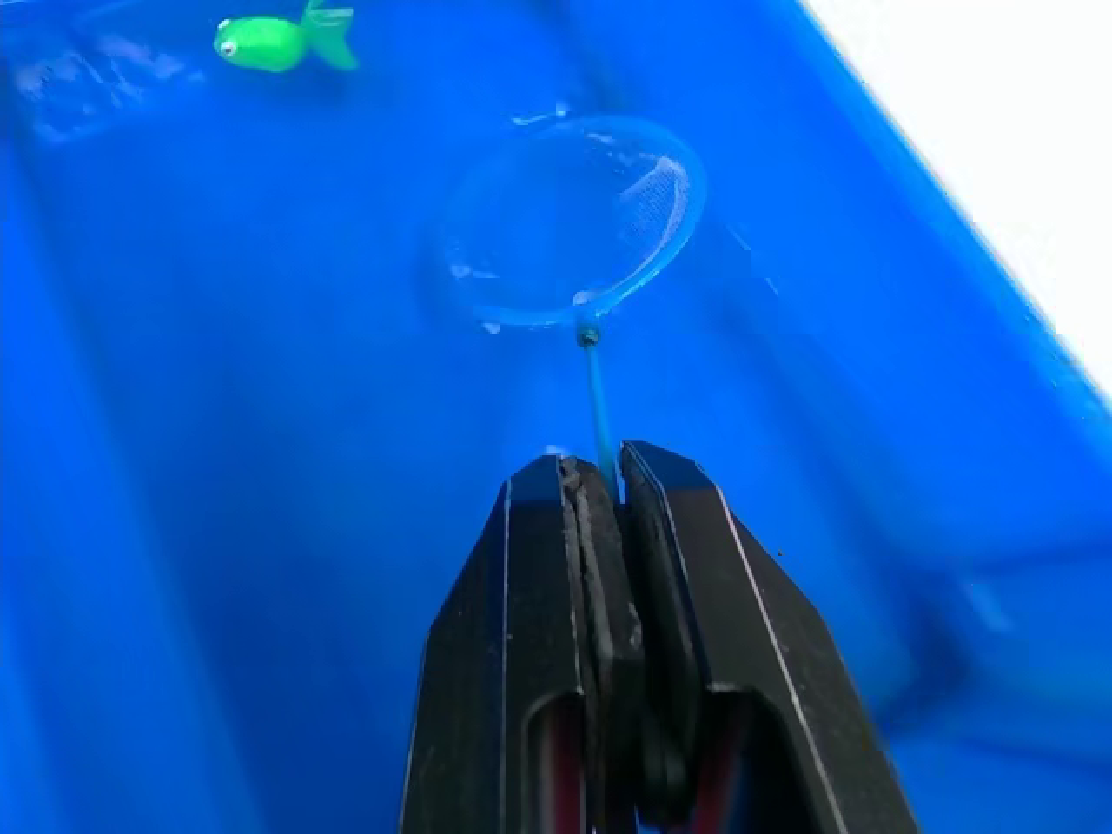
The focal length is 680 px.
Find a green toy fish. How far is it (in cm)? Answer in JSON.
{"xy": [271, 44], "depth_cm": 18.2}
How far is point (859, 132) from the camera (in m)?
0.121
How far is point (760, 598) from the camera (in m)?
0.063
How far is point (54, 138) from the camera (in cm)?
18.1
